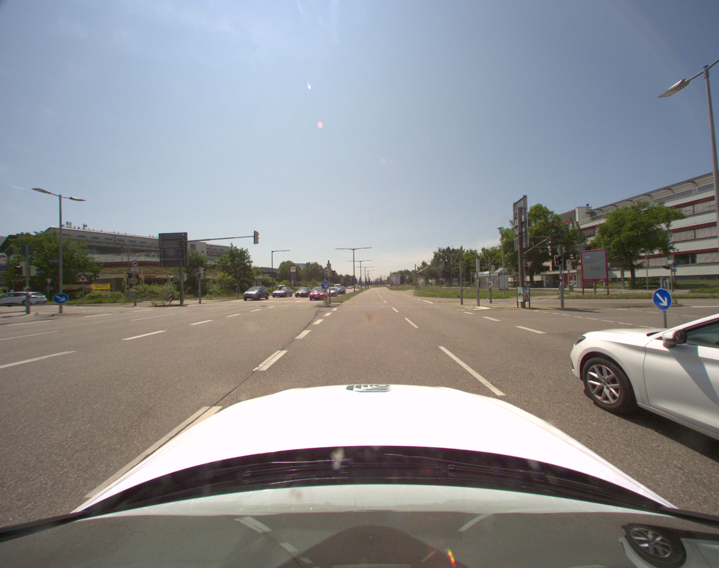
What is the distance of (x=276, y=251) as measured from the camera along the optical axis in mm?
54458

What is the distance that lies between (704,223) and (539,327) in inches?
1781

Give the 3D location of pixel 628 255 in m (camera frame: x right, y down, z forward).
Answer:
(32.28, -3.25, 32.83)

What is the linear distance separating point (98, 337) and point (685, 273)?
5845 centimetres

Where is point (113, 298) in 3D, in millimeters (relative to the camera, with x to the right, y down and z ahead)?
(-29599, 1844, 31685)

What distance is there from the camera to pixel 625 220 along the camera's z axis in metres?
32.8

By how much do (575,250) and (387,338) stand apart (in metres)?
55.5

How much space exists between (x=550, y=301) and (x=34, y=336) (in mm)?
27782

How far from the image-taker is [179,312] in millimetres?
16471

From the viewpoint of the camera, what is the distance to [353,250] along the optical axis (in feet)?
177

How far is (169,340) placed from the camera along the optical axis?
7742 mm

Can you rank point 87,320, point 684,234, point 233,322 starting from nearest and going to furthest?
point 233,322, point 87,320, point 684,234

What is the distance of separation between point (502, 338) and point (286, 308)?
14733 millimetres

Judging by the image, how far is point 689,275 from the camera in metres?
35.8

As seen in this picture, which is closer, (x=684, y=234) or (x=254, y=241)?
(x=254, y=241)

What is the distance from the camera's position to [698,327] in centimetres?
243

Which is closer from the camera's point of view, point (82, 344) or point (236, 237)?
point (82, 344)

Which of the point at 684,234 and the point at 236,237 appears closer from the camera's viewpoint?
the point at 236,237

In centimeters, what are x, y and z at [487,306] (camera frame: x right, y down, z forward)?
(825, 156, 1803)

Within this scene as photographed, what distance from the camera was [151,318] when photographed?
13.6m

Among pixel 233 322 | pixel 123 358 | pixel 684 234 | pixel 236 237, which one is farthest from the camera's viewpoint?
pixel 684 234

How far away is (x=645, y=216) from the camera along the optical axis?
3089 centimetres

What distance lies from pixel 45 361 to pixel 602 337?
9.90 meters
